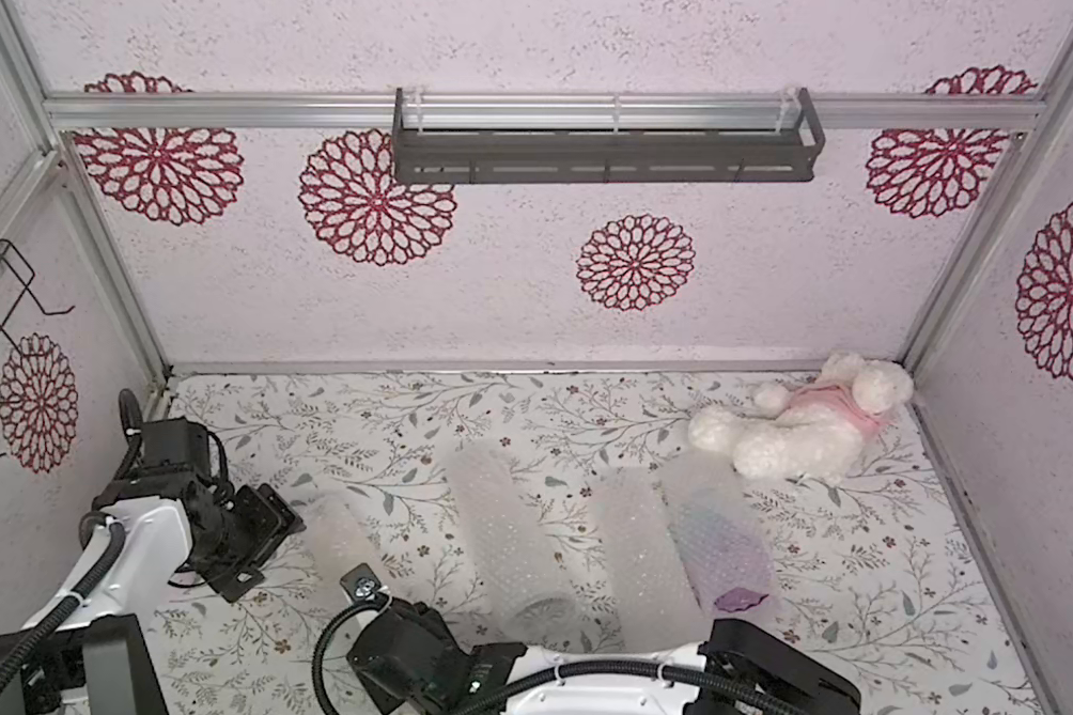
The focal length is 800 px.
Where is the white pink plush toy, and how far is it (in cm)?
(803, 434), 101.0 cm
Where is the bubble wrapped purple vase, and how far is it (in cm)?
(722, 543), 93.0 cm
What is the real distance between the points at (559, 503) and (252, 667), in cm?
43.9
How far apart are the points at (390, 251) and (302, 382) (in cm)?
25.2
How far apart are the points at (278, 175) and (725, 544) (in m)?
0.727
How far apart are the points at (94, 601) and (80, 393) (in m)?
0.656
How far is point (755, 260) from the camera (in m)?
1.144
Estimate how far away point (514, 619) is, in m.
0.897
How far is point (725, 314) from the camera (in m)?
1.222
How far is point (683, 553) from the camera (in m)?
0.970
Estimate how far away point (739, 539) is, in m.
0.936
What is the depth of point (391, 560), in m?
1.022
